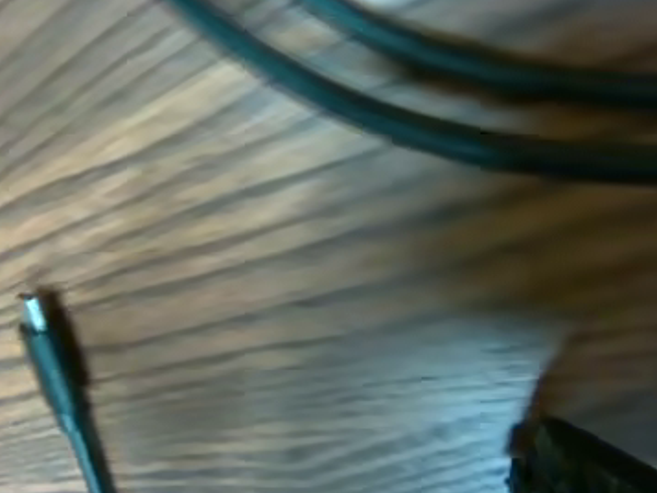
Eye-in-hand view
What distance separates the spot at (569, 65) from the camera, in centimetres?
Answer: The photo places the spot at (569, 65) at a depth of 8.7 cm.
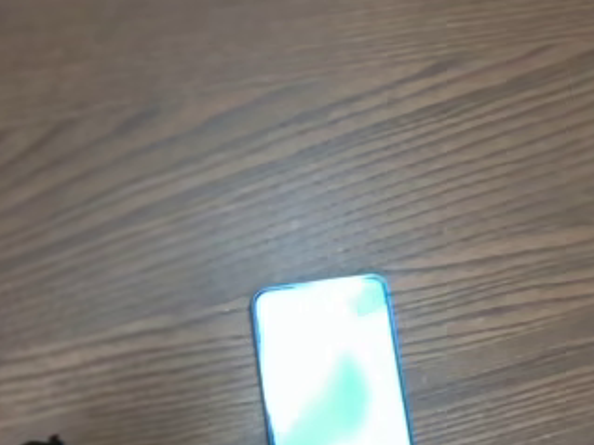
What distance separates the spot at (190, 4) from the camera, in centimetres?
Answer: The photo places the spot at (190, 4) at a depth of 37.6 cm.
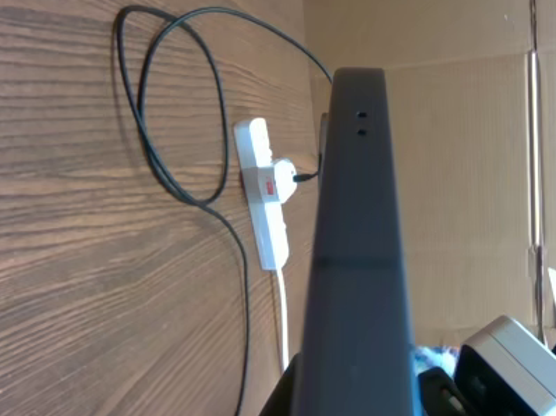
What distance separates the spot at (202, 312) from the camera, in centimetres?
Answer: The photo places the spot at (202, 312) at a depth of 48.2 cm.
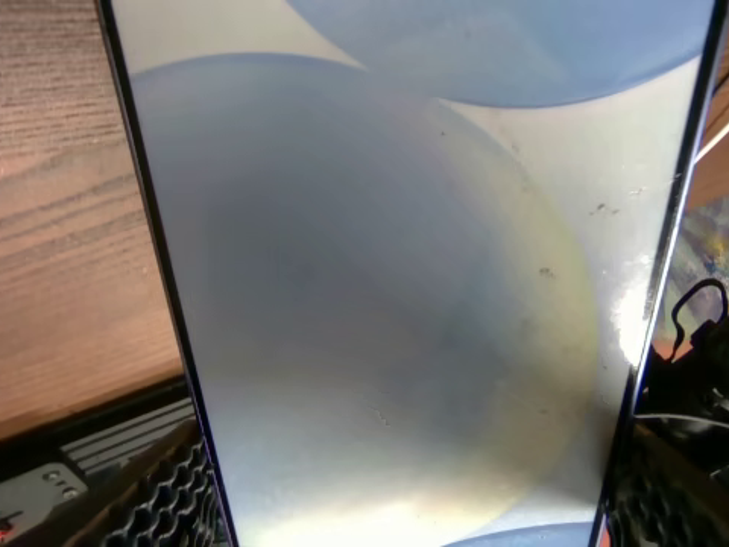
What distance separates the spot at (53, 366) from the camera, in centimetres?
Answer: The photo places the spot at (53, 366) at a depth of 28.7 cm.
